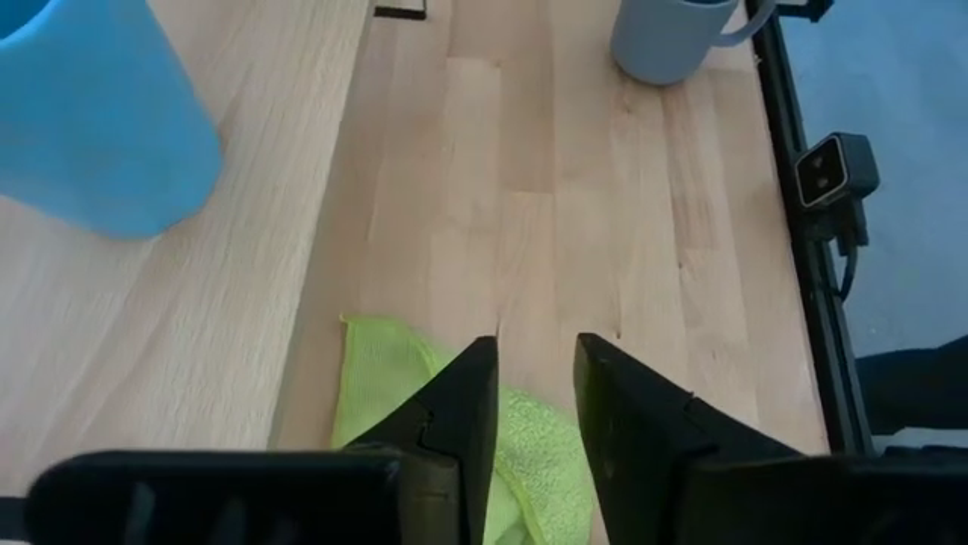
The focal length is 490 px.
I need to point straight at the light blue mug at <109, 137>. How much left/right, how much up/down? Give it in mm. Reply in plain English.
Move 131 mm left and 45 mm up.

I need to point straight at the green cloth at <539, 500>. How much left/right, how much up/down? Give it in mm. Reply in plain English.
Move 19 mm right and 164 mm down.

I need to point straight at the handle at <734, 38>. How much left/right, how much up/down? Give it in mm. Reply in plain English.
Move 195 mm right and 105 mm up.

